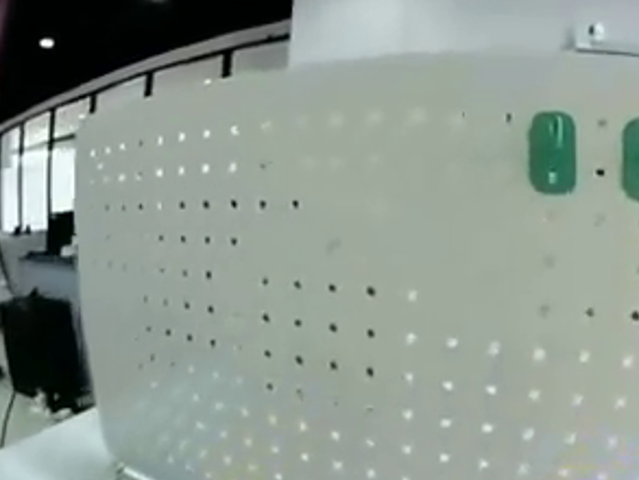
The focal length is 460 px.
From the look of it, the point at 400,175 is 25.9 centimetres from the camera.
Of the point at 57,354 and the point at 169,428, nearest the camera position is the point at 169,428.
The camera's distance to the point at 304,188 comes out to 29.0 centimetres.
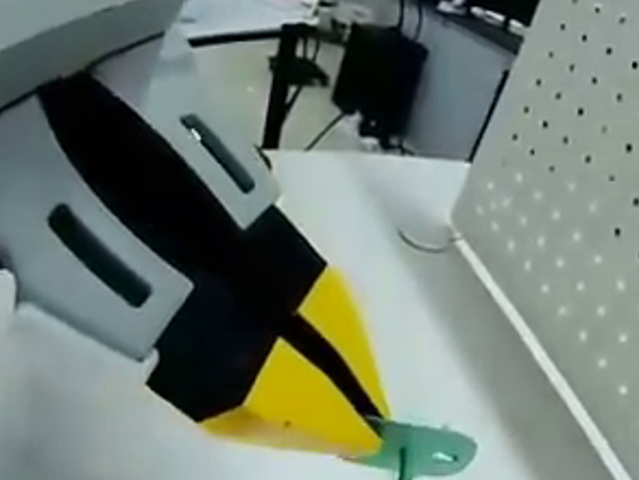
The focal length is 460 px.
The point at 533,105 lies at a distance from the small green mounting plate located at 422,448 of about 30.2 centimetres.
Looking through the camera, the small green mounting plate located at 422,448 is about 12.7 centimetres away.
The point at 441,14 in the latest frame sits 221.5 centimetres from the camera.
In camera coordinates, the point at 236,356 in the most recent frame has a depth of 9.6 centimetres.
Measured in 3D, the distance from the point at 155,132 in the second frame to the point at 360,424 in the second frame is 9.0 centimetres.
